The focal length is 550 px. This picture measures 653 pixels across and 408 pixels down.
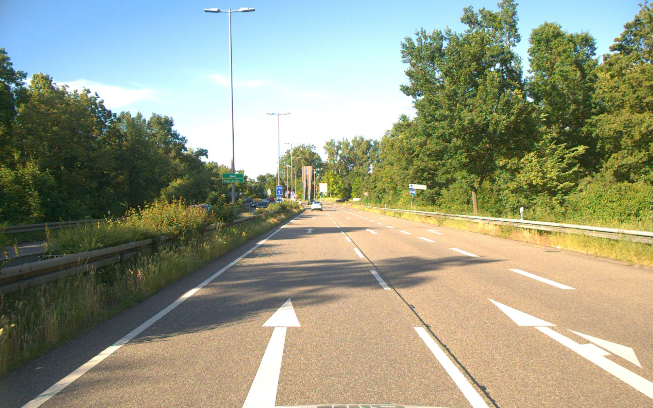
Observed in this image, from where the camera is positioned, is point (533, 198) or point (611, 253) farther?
point (533, 198)

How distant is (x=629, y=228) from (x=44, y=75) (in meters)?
77.8

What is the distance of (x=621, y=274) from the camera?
39.4 feet

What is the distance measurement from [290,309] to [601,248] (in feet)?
38.0

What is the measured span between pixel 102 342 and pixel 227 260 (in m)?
8.29

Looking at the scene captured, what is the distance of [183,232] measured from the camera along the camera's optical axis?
547 inches

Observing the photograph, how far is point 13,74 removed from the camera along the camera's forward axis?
57831 millimetres

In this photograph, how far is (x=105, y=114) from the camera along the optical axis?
48.6 m

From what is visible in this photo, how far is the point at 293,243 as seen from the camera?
20225 mm

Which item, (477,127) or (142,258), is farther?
(477,127)

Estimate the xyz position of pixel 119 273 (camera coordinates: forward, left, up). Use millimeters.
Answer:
(8952, 3457, -1125)

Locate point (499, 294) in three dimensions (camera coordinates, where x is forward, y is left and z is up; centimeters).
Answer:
(922, -281, -150)

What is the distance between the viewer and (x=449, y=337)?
6.31m

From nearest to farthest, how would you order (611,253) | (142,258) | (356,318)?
(356,318), (142,258), (611,253)

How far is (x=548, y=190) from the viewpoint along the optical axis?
107 ft

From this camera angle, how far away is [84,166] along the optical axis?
1863 inches

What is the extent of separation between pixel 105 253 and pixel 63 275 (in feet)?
4.84

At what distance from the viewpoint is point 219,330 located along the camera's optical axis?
6581mm

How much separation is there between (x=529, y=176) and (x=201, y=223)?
21.0 meters

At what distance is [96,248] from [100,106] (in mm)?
42291

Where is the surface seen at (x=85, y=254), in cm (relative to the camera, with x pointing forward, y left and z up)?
(840, 377, -78)

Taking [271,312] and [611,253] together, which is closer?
[271,312]

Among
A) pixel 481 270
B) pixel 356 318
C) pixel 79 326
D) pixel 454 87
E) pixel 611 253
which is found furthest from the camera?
pixel 454 87
